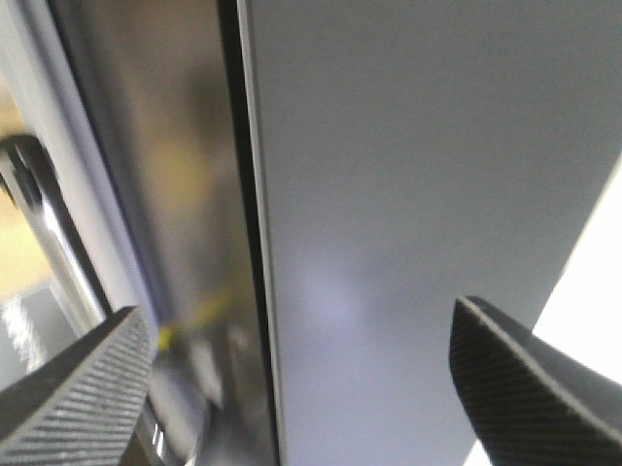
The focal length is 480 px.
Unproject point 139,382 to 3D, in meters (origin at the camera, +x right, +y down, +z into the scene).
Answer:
(-0.036, 0.038, 0.108)

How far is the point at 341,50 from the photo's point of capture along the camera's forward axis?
1.356 feet

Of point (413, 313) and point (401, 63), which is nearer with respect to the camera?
point (401, 63)

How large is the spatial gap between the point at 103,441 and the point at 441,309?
24.14 inches

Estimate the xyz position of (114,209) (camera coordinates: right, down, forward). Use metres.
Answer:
(-0.425, -0.009, 1.105)

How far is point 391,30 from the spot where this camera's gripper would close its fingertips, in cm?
31.7

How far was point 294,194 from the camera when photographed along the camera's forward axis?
1.582 feet

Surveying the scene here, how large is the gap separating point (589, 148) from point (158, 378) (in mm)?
1208

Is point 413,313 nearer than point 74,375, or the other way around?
point 74,375

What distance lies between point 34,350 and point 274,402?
3.295 feet

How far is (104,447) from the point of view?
0.093m

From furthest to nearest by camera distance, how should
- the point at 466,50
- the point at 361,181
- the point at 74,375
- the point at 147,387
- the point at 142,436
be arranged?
the point at 142,436, the point at 361,181, the point at 466,50, the point at 147,387, the point at 74,375

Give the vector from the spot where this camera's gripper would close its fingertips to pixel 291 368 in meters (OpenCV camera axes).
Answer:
(-0.012, 0.192, 0.566)

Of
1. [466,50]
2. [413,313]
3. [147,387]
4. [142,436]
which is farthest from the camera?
[142,436]

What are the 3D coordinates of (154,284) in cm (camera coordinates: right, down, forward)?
(-37.1, 18.4, 122.9)

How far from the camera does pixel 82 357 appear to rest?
0.094 meters

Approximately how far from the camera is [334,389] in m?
0.731

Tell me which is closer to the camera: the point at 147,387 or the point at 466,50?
the point at 147,387

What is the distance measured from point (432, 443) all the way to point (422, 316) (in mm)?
408

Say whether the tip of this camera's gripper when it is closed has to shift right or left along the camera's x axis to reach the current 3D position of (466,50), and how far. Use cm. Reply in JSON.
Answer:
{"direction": "right", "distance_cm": 12.7}

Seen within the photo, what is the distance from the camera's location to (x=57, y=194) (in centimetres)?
72.3

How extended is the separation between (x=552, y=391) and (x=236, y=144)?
0.440m

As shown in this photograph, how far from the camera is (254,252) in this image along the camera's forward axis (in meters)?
0.586

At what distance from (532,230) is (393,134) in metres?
0.302

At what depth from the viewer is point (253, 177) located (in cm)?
49.5

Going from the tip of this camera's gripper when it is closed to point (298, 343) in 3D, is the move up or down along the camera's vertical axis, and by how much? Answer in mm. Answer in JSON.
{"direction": "down", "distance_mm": 147}

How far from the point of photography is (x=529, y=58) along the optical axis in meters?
0.409
